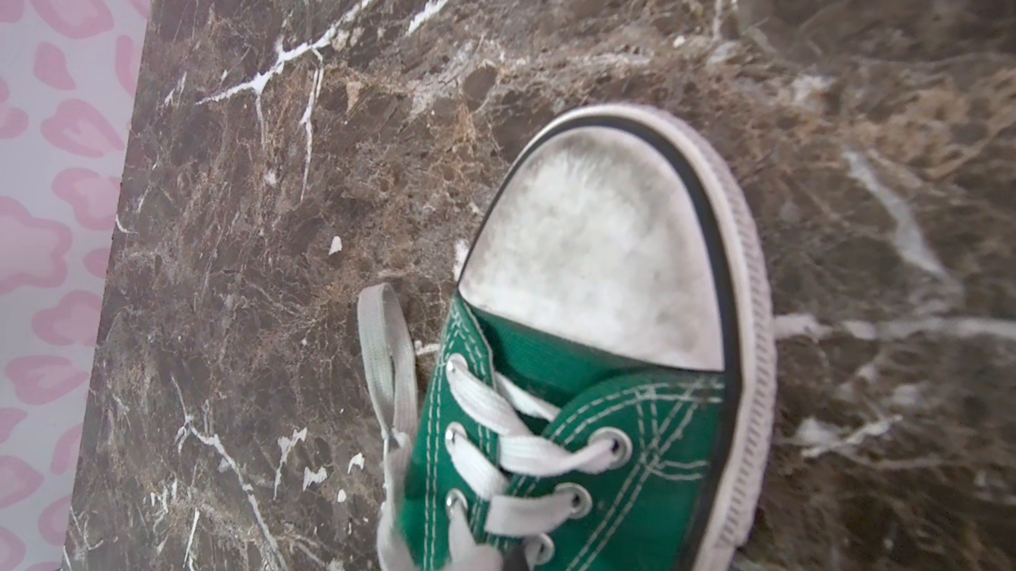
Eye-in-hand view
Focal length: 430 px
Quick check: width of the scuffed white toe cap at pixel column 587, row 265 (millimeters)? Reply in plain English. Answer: From the image, the width of the scuffed white toe cap at pixel column 587, row 265 is estimated at 56 mm.
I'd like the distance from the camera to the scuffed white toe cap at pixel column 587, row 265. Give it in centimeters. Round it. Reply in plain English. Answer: From the viewpoint of this photo, the scuffed white toe cap at pixel column 587, row 265 is 10 cm away.
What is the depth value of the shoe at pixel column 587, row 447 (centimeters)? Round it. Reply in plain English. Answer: The shoe at pixel column 587, row 447 lies at roughly 10 cm from the camera.
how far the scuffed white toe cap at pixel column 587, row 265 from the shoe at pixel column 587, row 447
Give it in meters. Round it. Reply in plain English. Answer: Going straight from the scuffed white toe cap at pixel column 587, row 265 to the shoe at pixel column 587, row 447 covers 0.04 m.
